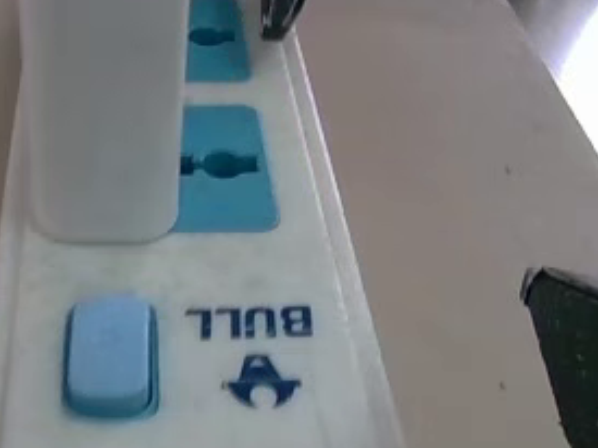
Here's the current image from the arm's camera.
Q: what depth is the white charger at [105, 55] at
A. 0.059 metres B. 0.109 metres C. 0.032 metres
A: B
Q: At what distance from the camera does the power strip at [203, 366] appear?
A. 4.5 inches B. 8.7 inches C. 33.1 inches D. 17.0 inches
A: A
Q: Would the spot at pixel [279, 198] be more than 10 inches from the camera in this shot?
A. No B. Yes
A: A
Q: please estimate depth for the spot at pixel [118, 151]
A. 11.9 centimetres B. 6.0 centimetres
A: A
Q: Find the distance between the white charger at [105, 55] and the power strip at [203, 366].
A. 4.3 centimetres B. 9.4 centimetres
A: A
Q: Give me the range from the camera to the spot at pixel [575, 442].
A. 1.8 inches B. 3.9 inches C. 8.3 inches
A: B
